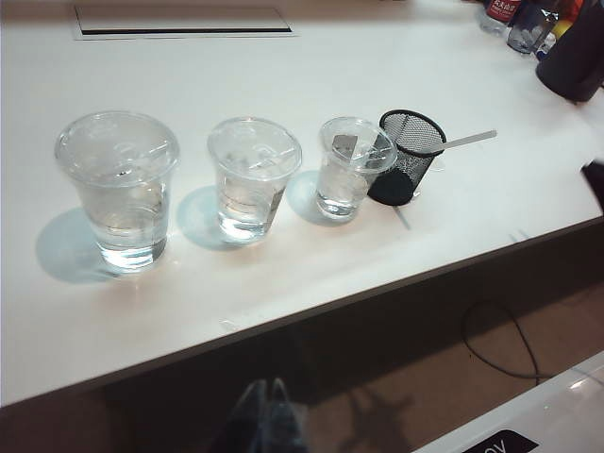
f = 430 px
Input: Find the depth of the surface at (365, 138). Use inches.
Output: 20.0 in
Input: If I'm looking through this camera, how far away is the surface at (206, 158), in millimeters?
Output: 583 mm
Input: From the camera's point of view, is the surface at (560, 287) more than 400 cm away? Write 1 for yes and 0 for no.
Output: 0
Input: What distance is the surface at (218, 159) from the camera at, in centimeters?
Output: 41.9 cm
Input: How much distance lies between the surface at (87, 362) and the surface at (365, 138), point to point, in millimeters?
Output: 371 mm
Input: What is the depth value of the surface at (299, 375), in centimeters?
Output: 108.0 cm
